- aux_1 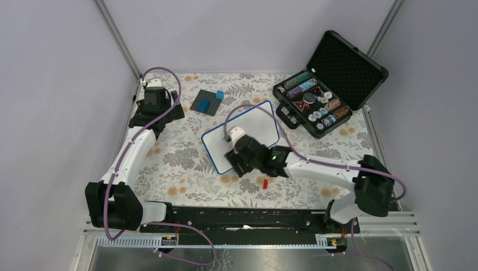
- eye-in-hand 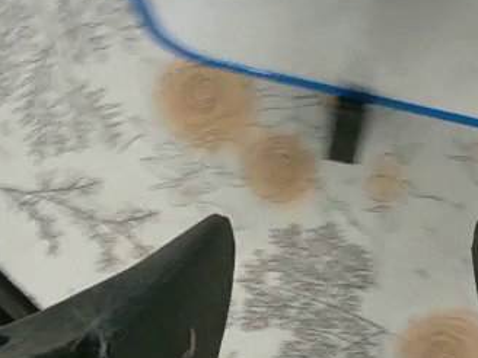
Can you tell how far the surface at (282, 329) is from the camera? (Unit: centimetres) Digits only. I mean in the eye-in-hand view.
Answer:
26.8
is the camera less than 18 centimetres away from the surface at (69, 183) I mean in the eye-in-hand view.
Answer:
No
